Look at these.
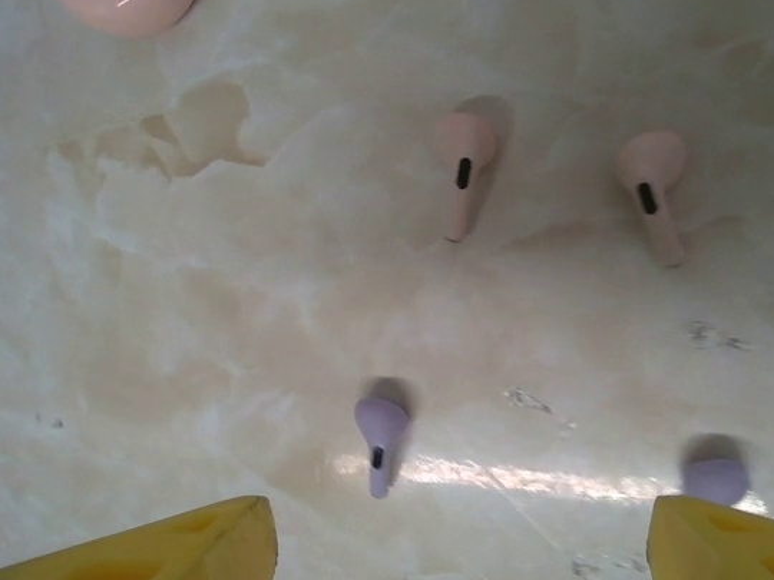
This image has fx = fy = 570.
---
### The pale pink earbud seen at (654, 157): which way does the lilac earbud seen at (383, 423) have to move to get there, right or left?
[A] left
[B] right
[B] right

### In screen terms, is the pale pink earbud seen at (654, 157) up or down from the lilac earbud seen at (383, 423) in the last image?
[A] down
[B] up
[B] up

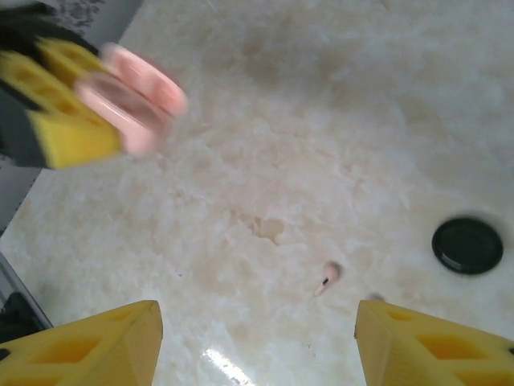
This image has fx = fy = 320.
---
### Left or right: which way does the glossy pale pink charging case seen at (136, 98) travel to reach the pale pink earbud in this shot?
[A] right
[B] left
[A] right

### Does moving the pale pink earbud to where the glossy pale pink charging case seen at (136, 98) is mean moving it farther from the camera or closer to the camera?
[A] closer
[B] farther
[A] closer

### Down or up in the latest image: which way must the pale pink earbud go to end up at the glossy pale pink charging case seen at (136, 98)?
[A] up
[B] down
[A] up

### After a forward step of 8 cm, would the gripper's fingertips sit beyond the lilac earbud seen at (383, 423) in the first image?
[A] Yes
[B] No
[A] Yes

